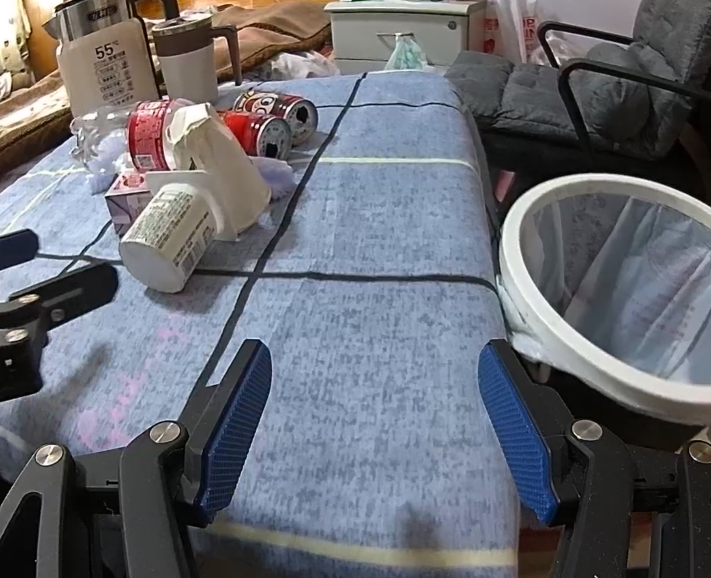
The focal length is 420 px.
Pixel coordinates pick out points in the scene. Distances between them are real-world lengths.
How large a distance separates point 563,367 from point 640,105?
0.55 metres

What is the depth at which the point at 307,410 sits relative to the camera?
0.621ft

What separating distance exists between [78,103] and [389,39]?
80.0cm

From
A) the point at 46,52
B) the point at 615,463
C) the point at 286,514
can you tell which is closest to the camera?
the point at 615,463

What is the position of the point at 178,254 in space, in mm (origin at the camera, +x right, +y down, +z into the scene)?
(-106, -19, 236)

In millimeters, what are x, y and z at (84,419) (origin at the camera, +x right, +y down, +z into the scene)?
(-143, 73, 182)

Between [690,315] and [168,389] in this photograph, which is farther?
[690,315]

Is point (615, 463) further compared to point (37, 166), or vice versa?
point (37, 166)

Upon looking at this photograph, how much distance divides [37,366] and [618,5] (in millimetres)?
1536

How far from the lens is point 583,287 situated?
0.38m

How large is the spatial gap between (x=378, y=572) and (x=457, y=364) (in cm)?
10.6

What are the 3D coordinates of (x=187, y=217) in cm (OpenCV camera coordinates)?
(-10.5, -4.3, 24.5)

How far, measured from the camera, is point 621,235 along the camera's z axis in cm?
34.0

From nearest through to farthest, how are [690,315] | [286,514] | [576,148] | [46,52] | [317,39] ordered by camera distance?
[286,514] → [690,315] → [576,148] → [317,39] → [46,52]

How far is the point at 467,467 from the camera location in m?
0.16

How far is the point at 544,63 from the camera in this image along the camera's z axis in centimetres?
102.9

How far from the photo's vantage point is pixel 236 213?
0.28m

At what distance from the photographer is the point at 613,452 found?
6.8 cm

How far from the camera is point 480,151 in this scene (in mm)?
439

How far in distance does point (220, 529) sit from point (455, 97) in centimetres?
52.7

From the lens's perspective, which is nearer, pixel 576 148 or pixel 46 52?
pixel 576 148

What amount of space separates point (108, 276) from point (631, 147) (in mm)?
705

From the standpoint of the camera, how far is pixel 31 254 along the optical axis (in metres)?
0.19
